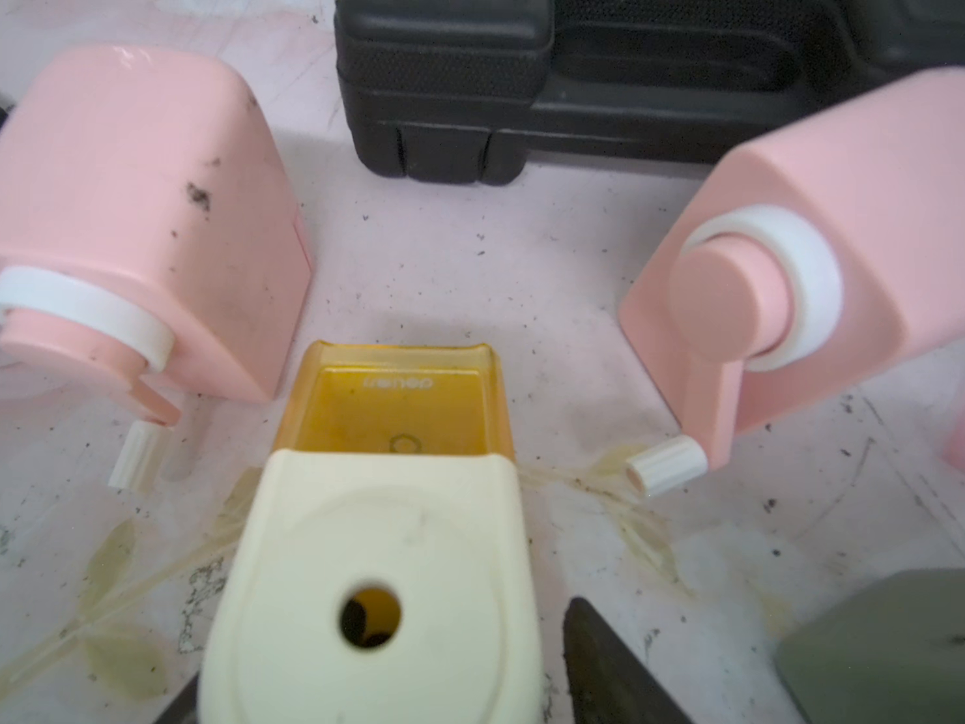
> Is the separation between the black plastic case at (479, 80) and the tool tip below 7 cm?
No
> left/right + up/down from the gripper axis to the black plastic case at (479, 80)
Right 1.9 cm, up 10.4 cm
